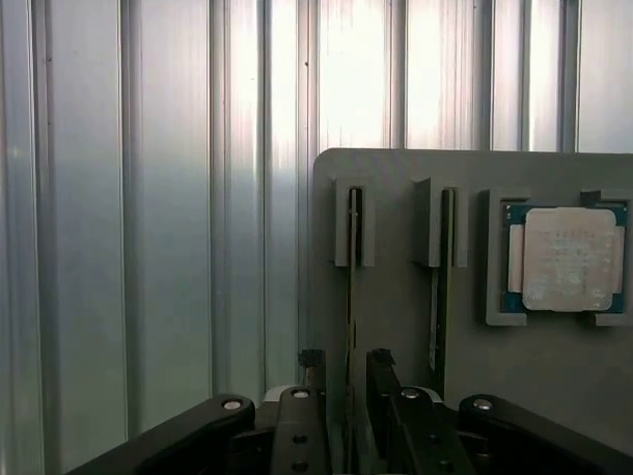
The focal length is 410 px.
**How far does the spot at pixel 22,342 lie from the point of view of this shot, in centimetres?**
Around 19 cm.

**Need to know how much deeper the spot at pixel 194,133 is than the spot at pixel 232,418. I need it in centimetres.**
Close to 9 cm.

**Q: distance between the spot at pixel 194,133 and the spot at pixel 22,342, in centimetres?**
That's roughly 12 cm.

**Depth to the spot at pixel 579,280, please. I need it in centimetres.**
17 cm or so.

